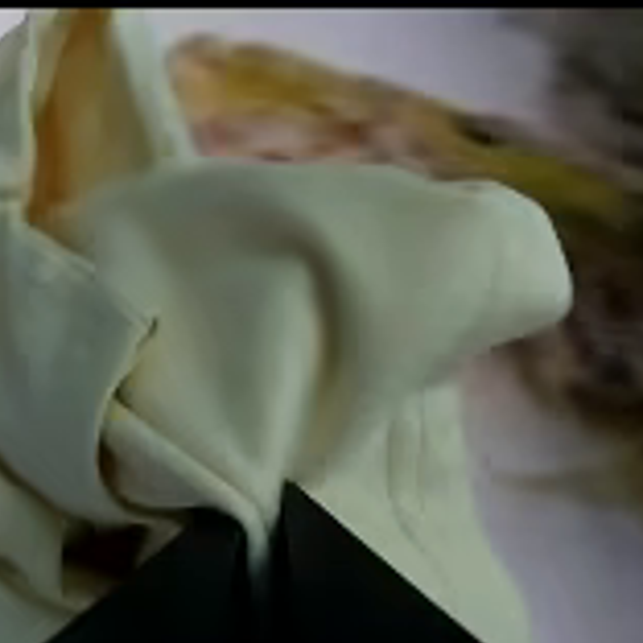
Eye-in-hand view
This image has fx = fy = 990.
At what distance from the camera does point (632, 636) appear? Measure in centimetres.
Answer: 41.2 centimetres
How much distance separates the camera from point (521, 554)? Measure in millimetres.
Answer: 402 millimetres
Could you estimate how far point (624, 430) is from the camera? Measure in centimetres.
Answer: 42.8 centimetres
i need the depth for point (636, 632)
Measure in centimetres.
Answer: 41.3 centimetres
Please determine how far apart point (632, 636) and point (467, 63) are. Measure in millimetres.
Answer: 257 millimetres
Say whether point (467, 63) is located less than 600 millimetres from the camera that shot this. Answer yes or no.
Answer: yes
